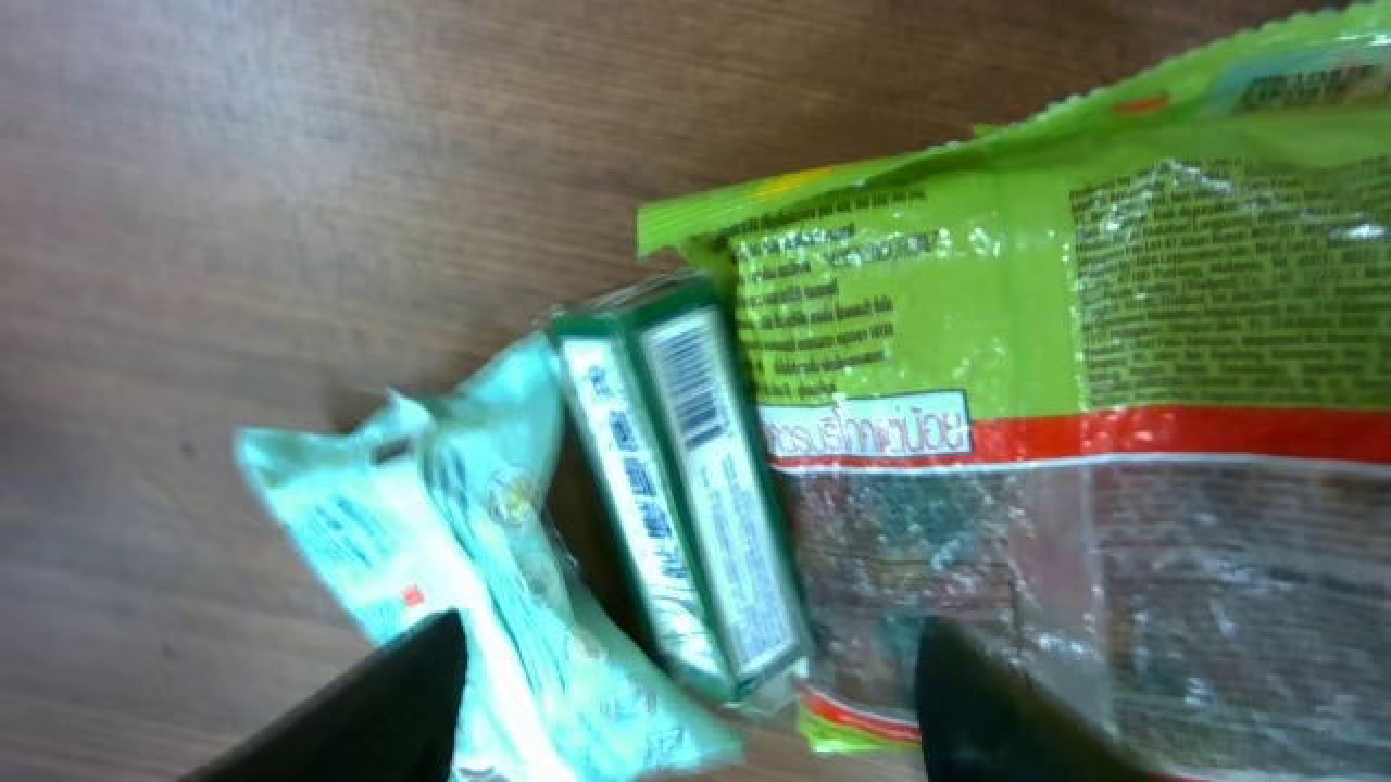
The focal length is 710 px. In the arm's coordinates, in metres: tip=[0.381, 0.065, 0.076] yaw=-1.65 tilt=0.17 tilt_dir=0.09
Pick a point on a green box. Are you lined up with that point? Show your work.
Green box: at (659, 400)
Spot straight below the gripper: (697, 490)
Error right in the picture ≈ -0.008 m
Error up in the picture ≈ 0.019 m
Picture right, in the arm's axes = (cos(yaw), sin(yaw)) = (cos(-1.65), sin(-1.65)) = (-0.079, -0.997)
Picture up, in the arm's axes = (-sin(yaw), cos(yaw)) = (0.997, -0.079)
Move = error right · picture right + error up · picture up = -0.008 · (-0.079, -0.997) + 0.019 · (0.997, -0.079) = (0.020, 0.006) m
Target = tip + move = (0.381, 0.065) + (0.020, 0.006) = (0.401, 0.071) m
Distance to move = √(0.020² + 0.006²) = 0.021 m
Lined up (within 0.02 m)? 0.021 ≥ 0.02, so no
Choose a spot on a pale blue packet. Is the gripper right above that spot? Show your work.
Pale blue packet: at (403, 500)
Spot straight below the gripper: (697, 490)
Error right in the picture ≈ -0.062 m
Error up in the picture ≈ -0.003 m
Picture right, in the arm's axes = (cos(yaw), sin(yaw)) = (cos(-1.65), sin(-1.65)) = (-0.079, -0.997)
Picture up, in the arm's axes = (-sin(yaw), cos(yaw)) = (0.997, -0.079)
Move = error right · picture right + error up · picture up = -0.062 · (-0.079, -0.997) + (-0.003) · (0.997, -0.079) = (0.002, 0.062) m
Target = tip + move = (0.381, 0.065) + (0.002, 0.062) = (0.383, 0.127) m
Distance to move = √(0.002² + 0.062²) = 0.062 m
Lined up (within 0.02 m)? 0.062 ≥ 0.02, so no
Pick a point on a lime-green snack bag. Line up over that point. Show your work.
Lime-green snack bag: at (1059, 305)
Spot straight below the gripper: (697, 490)
Error right in the picture ≈ 0.062 m
Error up in the picture ≈ 0.042 m
Picture right, in the arm's axes = (cos(yaw), sin(yaw)) = (cos(-1.65), sin(-1.65)) = (-0.079, -0.997)
Picture up, in the arm's axes = (-sin(yaw), cos(yaw)) = (0.997, -0.079)
Move = error right · picture right + error up · picture up = 0.062 · (-0.079, -0.997) + 0.042 · (0.997, -0.079) = (0.037, -0.065) m
Target = tip + move = (0.381, 0.065) + (0.037, -0.065) = (0.418, 0.000) m
Distance to move = √(0.037² + (-0.065)²) = 0.075 m
Lined up before the move (within 0.02 m)? 0.075 ≥ 0.02, so no
